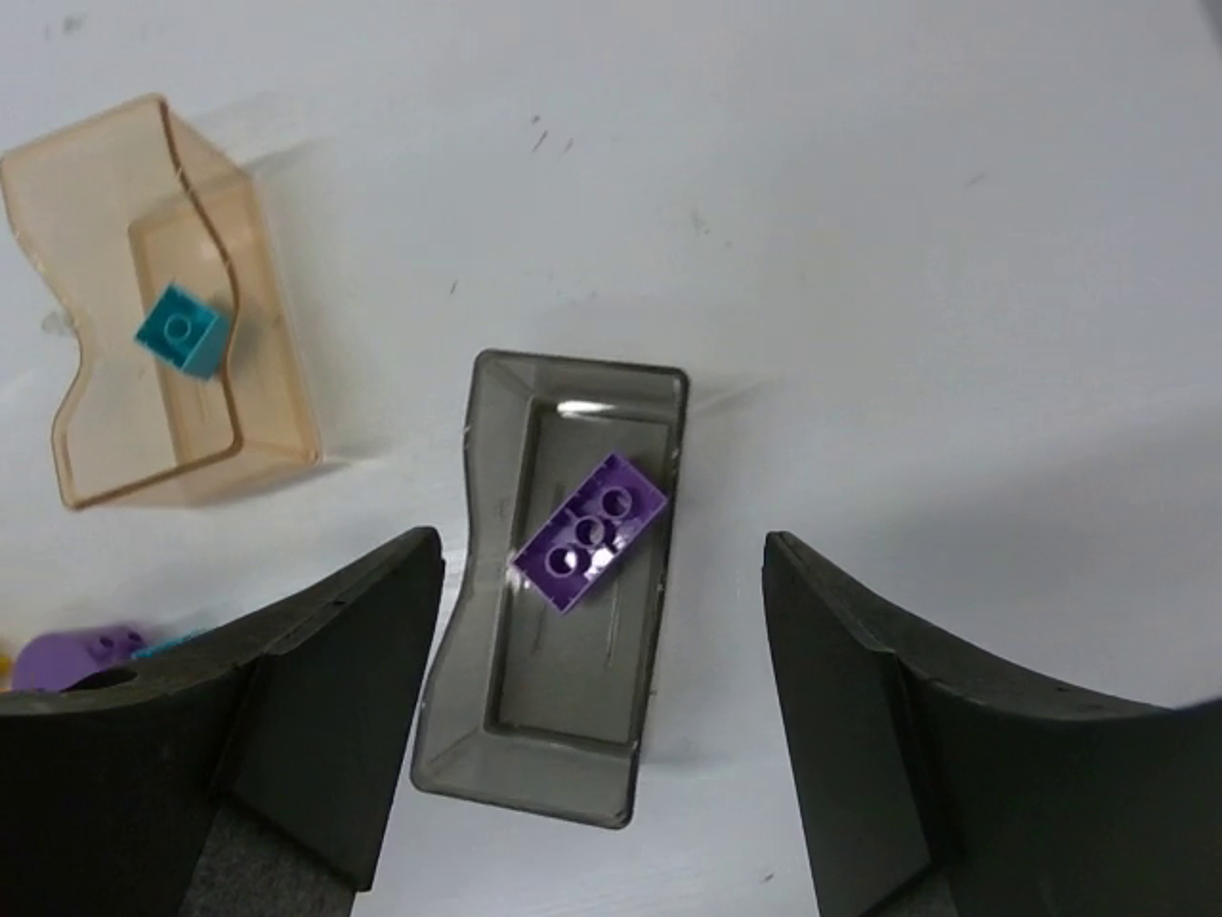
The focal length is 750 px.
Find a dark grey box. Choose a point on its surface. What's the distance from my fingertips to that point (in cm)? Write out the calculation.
Where the fingertips would meet: pixel (598, 549), depth ≈ 14.9 cm
Dark grey box: pixel (573, 365), depth ≈ 27.1 cm
Forward = object depth − fingertip depth = 27.1 − 14.9 = 12.2 cm
Right of the fingertips ≈ -1.4 cm
Down from the fingertips ≈ -5.1 cm
Straight-line distance = √(forward² + right² + down²) = √(12.2² + (-1.4)² + (-5.1)²) = 13.3 cm
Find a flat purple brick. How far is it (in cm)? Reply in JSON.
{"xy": [592, 533], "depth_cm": 30.6}
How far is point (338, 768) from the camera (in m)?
0.099
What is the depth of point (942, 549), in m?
0.307
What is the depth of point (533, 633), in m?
0.324
